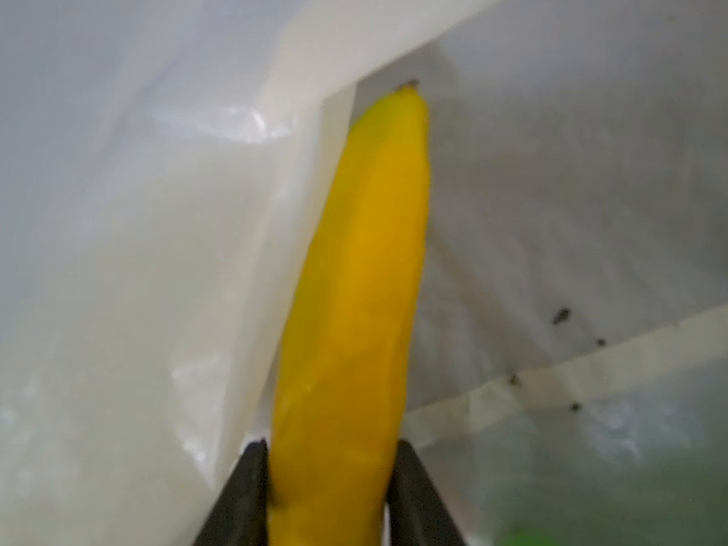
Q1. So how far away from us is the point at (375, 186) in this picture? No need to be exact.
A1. roughly 7 centimeters

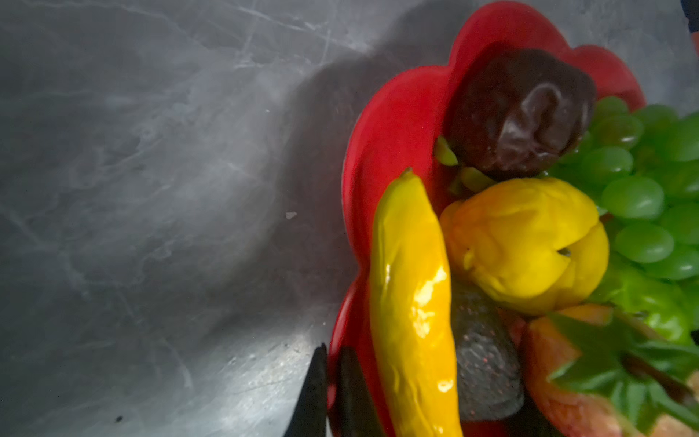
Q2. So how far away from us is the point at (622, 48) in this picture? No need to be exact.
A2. roughly 24 centimeters

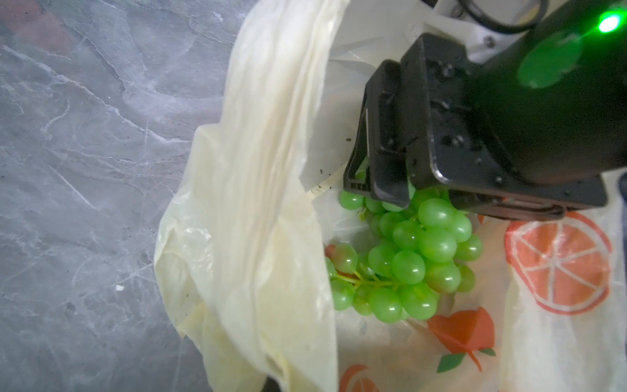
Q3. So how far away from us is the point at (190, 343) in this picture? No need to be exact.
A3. roughly 14 centimeters

